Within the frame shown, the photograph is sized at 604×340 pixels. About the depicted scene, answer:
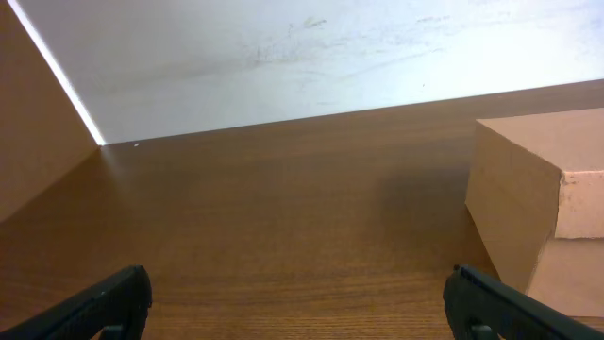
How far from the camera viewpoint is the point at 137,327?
0.287 feet

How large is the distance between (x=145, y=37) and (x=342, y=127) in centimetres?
40.1

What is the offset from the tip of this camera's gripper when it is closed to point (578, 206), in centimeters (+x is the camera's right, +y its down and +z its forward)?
(15.1, -1.4, 7.0)

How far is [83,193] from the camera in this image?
521 mm

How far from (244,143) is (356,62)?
0.831 ft

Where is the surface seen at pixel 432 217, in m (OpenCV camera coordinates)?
(0.141, 0.051, 0.332)

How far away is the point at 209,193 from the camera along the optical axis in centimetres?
45.0

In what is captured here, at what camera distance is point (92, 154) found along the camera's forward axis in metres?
0.666

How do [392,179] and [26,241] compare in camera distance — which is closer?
[392,179]

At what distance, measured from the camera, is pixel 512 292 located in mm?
72

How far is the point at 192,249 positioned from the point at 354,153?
26.6 cm

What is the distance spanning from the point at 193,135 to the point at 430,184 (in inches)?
19.10

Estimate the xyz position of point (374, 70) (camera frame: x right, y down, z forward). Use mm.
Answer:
(131, -186, 565)

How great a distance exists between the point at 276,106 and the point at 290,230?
1.095 feet

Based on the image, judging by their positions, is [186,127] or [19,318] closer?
[19,318]

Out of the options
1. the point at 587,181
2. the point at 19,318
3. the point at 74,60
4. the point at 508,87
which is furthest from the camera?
the point at 74,60

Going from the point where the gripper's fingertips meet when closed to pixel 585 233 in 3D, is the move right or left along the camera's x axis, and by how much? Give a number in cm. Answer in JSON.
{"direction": "right", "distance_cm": 15.9}

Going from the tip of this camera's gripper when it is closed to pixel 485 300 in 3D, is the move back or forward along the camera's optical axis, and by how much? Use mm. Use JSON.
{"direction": "back", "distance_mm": 20}

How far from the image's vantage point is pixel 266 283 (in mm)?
297

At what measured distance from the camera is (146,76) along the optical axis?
1.988 feet

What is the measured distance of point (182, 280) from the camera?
317mm

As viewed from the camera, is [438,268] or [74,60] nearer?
[438,268]

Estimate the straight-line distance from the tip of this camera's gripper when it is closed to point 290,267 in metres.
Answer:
0.223

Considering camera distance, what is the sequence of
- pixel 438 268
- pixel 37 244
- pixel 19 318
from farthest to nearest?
pixel 37 244
pixel 19 318
pixel 438 268

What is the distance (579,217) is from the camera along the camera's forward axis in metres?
0.167

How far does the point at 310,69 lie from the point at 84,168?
1.613ft

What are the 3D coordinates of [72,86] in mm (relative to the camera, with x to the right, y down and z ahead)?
(-480, -175, 630)
